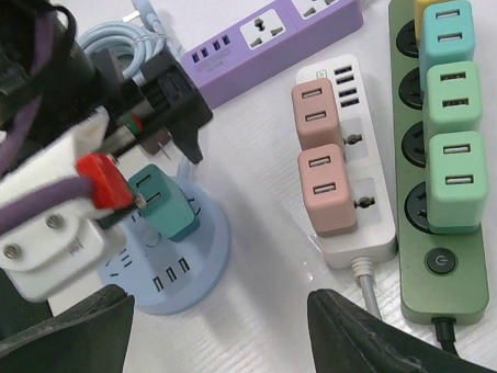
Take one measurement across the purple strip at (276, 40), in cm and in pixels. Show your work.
Actual span ≈ 5.8 cm
Edges: (259, 8), (290, 65)
Span in pixels = √((290 - 259)² + (65 - 8)²) = 65 px
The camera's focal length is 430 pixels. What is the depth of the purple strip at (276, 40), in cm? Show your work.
Distance from the camera = focal length · actual span / span in pixels = 430 · 5.8 / 65 = 38.4 cm
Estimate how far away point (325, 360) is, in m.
0.124
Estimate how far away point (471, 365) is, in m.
0.080
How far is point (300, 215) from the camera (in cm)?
32.2
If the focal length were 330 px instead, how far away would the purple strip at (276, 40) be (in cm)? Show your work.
Distance from the camera = focal length · actual span / span in pixels = 330 · 5.8 / 65 = 29.4 cm
